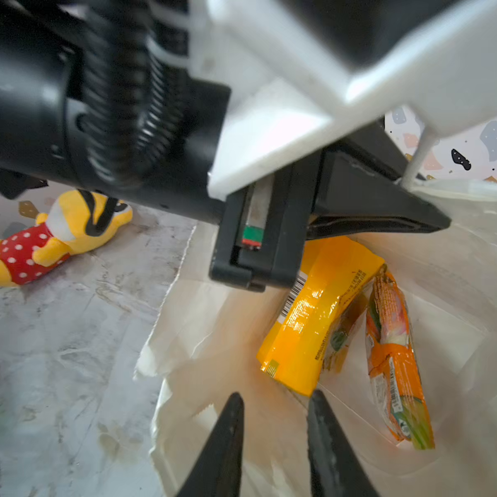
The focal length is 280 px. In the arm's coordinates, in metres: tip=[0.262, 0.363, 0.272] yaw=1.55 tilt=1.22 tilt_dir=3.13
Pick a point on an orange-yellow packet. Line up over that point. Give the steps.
Orange-yellow packet: pixel (319, 310)
Where the gripper would land: (279, 485)
Error right in the image ≈ 0.035 m
Error up in the image ≈ 0.093 m
Image right, in the arm's axes = (cos(yaw), sin(yaw)) = (cos(1.55), sin(1.55)) = (0.021, 1.000)
Image up, in the arm's axes = (-sin(yaw), cos(yaw)) = (-1.000, 0.021)
Move = error right · image right + error up · image up = 0.035 · (0.021, 1.000) + 0.093 · (-1.000, 0.021) = (-0.092, 0.037) m
Goal = tip + move = (0.262, 0.363) + (-0.092, 0.037) = (0.170, 0.400) m
Distance to move = √((-0.092)² + 0.037²) = 0.099 m
Lined up already (within 0.02 m)? 0.099 ≥ 0.02, so no
